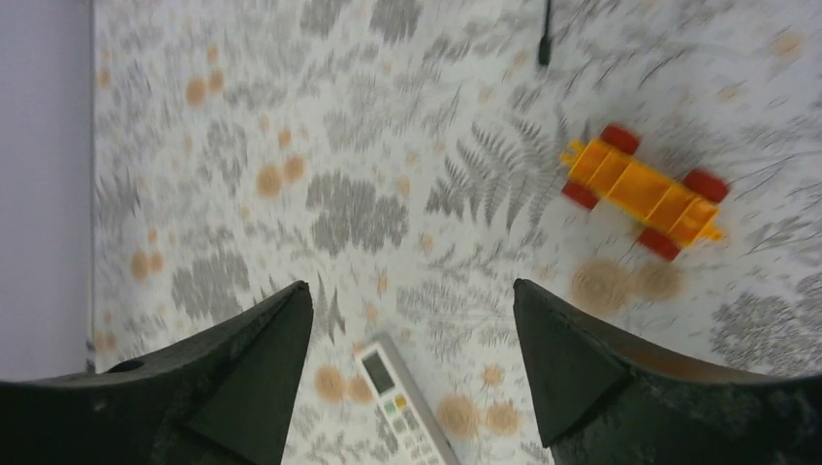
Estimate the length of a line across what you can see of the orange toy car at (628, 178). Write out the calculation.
True size ≈ 12.1 cm
Opposite edges: (571, 142), (721, 237)
Size in the image = √((721 − 571)² + (237 − 142)²) = 178 px
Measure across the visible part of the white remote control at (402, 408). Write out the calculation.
True size ≈ 4.3 cm
Opposite edges: (384, 418), (423, 397)
Size in the image = √((423 − 384)² + (418 − 397)²) = 44 px
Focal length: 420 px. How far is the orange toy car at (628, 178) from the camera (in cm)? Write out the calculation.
Depth = focal length × true size ÷ size in the image = 420 × 12.1 ÷ 178 = 28.6 cm
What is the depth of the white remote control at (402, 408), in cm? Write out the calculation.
Depth = focal length × true size ÷ size in the image = 420 × 4.3 ÷ 44 = 41.0 cm
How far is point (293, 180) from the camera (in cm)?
46.9
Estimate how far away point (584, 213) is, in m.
0.332
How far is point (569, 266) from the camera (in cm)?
33.8
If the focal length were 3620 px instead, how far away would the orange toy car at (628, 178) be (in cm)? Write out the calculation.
Depth = focal length × true size ÷ size in the image = 3620 × 12.1 ÷ 178 = 246.1 cm
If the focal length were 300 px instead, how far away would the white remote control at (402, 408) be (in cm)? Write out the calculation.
Depth = focal length × true size ÷ size in the image = 300 × 4.3 ÷ 44 = 29.3 cm
